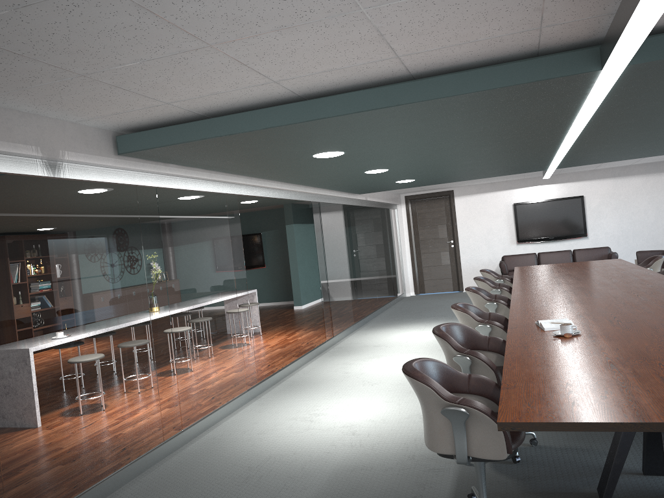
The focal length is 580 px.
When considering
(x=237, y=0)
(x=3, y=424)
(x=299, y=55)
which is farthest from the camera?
(x=3, y=424)

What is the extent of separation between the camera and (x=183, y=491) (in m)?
3.34

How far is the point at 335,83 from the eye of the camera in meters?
3.08

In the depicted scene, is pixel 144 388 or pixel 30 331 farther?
pixel 144 388

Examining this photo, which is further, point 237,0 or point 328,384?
point 328,384

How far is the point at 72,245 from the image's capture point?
333 centimetres

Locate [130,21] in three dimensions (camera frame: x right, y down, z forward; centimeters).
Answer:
(-70, -79, 200)

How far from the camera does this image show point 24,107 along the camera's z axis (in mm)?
2920

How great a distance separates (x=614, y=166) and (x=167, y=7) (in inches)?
427

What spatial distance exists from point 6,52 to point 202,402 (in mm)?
3016

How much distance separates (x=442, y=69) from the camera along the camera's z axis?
9.86 feet

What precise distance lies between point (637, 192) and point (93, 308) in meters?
10.5

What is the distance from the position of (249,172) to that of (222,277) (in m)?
0.95

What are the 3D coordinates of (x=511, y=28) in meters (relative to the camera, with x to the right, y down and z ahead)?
(0.78, -0.95, 2.48)

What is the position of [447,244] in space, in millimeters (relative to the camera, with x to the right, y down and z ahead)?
(2432, -89, 12150)

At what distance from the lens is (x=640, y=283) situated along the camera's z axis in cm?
501

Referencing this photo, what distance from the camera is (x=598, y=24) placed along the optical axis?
2562 mm

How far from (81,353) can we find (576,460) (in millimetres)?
2876

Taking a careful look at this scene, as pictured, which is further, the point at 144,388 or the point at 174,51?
the point at 144,388

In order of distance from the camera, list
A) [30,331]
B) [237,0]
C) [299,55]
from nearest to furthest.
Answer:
[237,0] → [299,55] → [30,331]

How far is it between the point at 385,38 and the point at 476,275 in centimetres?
1001

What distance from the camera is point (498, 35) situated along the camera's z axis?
2.57 m

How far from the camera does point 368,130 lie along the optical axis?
11.9 feet
